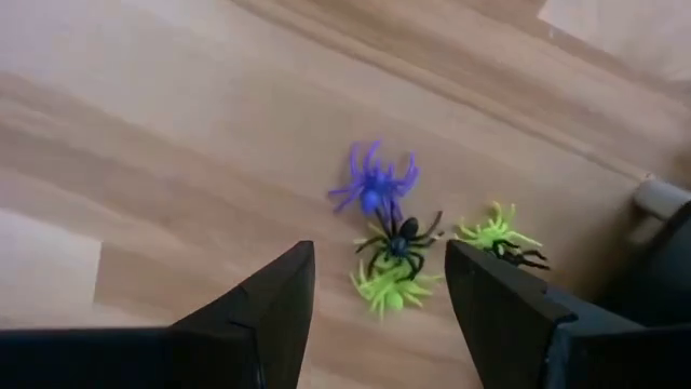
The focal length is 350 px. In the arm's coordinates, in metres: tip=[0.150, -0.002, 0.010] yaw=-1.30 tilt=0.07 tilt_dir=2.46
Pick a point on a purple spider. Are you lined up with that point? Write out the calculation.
Purple spider: pixel (380, 189)
Going straight down, the gripper lands at: (384, 216)
Gap right in the image ≈ -0.002 m
Gap up in the image ≈ 0.012 m
Image right, in the arm's axes = (cos(yaw), sin(yaw)) = (cos(-1.30), sin(-1.30)) = (0.267, -0.964)
Image up, in the arm's axes = (-sin(yaw), cos(yaw)) = (0.964, 0.267)
Move = gap right · image right + gap up · image up = -0.002 · (0.267, -0.964) + 0.012 · (0.964, 0.267) = (0.011, 0.005) m
Goal = tip + move = (0.150, -0.002) + (0.011, 0.005) = (0.161, 0.003) m
Distance to move = √(0.011² + 0.005²) = 0.012 m
Lined up (within 0.02 m)? 0.012 < 0.02, so yes
